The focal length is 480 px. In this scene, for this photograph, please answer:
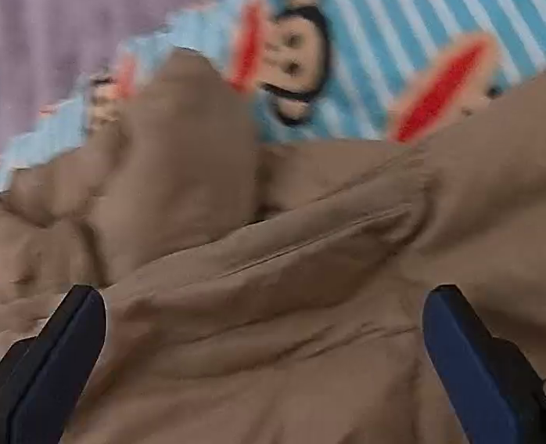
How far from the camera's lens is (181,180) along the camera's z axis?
0.219m

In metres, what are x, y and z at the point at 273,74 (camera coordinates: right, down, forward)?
(0.000, -0.083, 0.265)

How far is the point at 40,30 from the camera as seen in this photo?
1.472 ft

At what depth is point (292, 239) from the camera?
6.98 inches

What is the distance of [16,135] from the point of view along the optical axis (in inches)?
16.87

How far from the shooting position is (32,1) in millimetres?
476

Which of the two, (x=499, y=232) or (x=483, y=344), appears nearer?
(x=483, y=344)

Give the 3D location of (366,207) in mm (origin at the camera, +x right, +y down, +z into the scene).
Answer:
(33, -5, 170)

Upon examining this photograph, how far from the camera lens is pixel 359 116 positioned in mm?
235

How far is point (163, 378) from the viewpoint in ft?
0.658

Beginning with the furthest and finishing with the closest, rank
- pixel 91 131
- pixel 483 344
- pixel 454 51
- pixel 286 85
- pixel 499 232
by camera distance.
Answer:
pixel 91 131 > pixel 286 85 > pixel 454 51 > pixel 499 232 > pixel 483 344

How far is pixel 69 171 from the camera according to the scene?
0.283 meters

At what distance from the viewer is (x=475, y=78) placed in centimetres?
20.2

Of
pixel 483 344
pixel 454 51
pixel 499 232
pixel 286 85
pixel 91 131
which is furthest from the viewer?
pixel 91 131

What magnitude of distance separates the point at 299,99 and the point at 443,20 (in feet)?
0.286

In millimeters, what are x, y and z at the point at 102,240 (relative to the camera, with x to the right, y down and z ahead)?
(-95, 12, 258)

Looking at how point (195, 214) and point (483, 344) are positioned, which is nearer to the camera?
point (483, 344)

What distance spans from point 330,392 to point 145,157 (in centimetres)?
13.6

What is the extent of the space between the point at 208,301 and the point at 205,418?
0.178 ft

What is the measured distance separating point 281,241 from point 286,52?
0.135 metres

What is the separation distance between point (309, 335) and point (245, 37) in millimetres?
186

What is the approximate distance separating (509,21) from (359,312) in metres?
0.151

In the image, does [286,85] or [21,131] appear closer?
[286,85]
